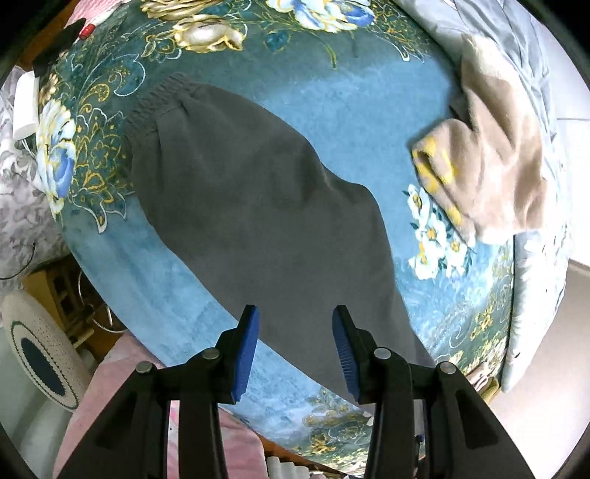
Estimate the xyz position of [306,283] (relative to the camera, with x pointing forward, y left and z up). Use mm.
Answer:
(290, -16, -41)

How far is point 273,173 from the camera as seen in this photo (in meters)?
0.25

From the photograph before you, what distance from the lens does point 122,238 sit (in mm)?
237

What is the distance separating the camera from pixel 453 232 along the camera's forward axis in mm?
344

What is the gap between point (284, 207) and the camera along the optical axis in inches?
10.31

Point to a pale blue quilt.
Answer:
(535,280)

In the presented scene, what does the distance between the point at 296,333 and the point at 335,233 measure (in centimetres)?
14.8

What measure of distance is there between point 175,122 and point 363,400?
281 millimetres

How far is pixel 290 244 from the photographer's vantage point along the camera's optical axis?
0.28 m

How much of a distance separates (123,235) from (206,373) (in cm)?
26.7

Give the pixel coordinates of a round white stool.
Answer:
(41, 350)

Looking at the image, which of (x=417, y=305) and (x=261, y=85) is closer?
(x=261, y=85)

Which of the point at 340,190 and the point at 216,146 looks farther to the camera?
the point at 340,190

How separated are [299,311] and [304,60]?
0.36 m

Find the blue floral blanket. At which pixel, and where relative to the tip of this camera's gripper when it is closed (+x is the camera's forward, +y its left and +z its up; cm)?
(350,92), offset (12.7, -8.1, 26.2)

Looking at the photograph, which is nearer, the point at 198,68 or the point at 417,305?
the point at 198,68

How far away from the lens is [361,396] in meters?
0.07

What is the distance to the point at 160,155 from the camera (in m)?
0.20

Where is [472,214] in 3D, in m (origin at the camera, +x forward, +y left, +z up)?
(0.298, -0.307, 0.065)

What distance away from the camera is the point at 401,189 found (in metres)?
0.31
